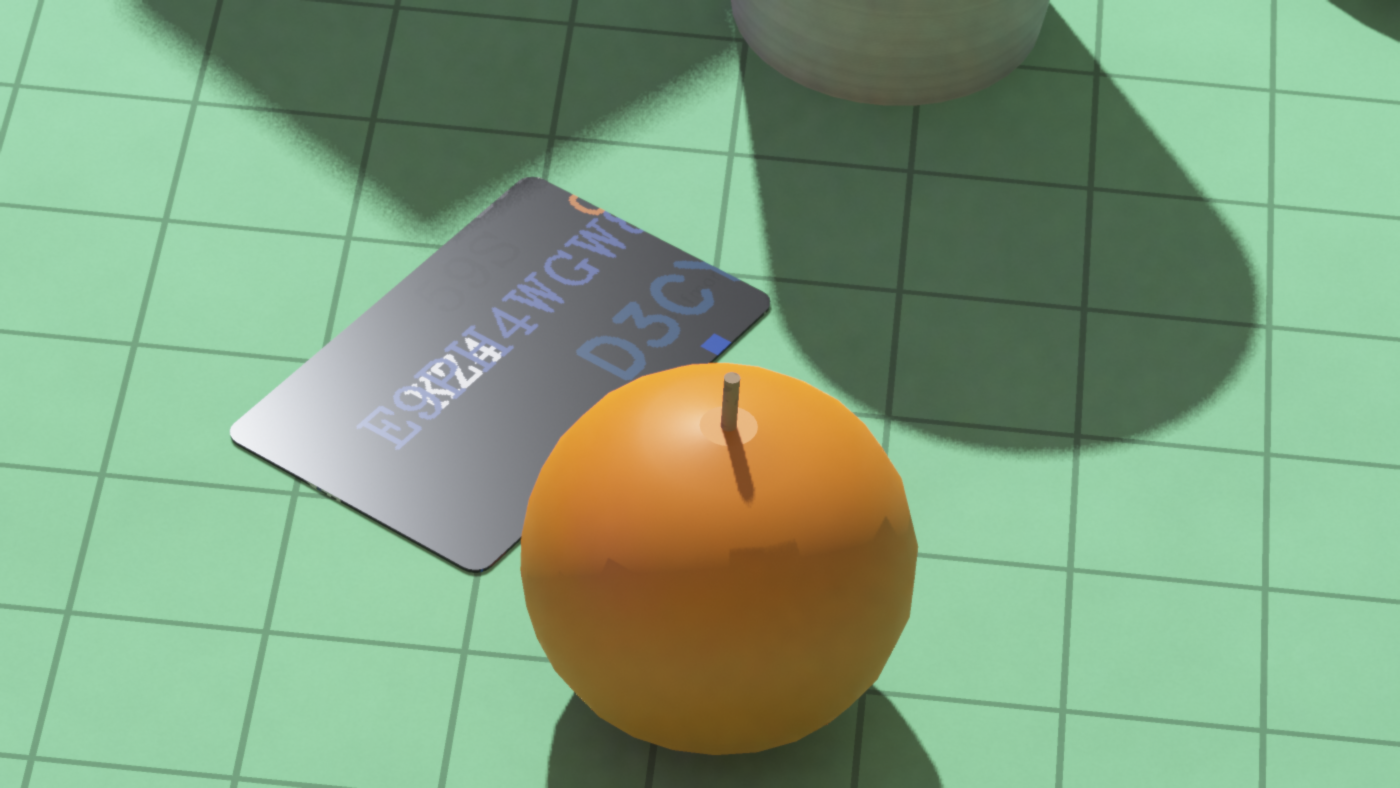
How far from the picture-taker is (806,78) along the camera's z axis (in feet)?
3.135

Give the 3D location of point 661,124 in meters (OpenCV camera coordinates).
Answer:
(-0.007, -0.049, 0.948)

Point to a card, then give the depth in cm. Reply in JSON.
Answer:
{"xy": [492, 367], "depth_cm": 89.7}

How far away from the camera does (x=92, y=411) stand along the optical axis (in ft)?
2.907

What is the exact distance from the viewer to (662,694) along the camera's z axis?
2.642ft

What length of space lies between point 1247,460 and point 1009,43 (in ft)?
0.342

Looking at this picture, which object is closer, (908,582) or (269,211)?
(908,582)

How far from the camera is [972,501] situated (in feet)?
2.889

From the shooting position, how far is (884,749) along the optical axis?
2.750 ft

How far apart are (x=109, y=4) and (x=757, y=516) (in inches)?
8.75

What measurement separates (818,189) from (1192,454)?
90 mm

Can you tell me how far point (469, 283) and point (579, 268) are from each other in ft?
0.064

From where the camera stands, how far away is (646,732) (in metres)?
0.816

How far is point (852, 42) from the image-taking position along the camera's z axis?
37.12 inches

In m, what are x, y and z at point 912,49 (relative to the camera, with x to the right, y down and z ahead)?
(0.038, -0.062, 0.943)

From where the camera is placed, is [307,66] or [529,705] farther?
[307,66]

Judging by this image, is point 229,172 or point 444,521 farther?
point 229,172

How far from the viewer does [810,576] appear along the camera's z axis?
799 mm
